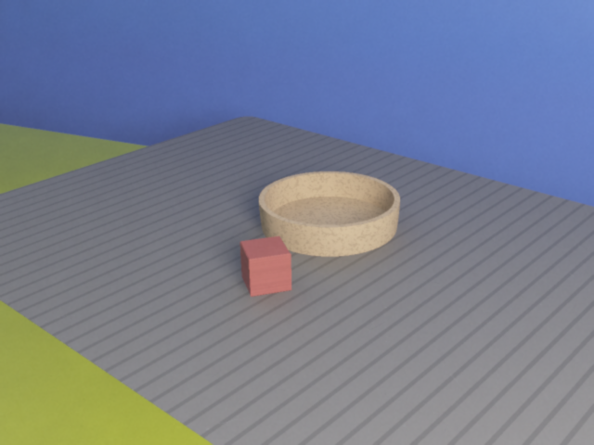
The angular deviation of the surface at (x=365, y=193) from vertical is 4°.
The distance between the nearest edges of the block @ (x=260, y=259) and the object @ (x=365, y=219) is 0.03 metres.
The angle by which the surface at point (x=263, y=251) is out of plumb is 90°.
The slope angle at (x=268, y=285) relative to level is 90°.
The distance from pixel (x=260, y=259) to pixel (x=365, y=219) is 0.14 metres.
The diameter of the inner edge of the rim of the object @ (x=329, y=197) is 0.10 metres.
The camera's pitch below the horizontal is 25°.
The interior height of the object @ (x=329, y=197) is 0.02 metres.
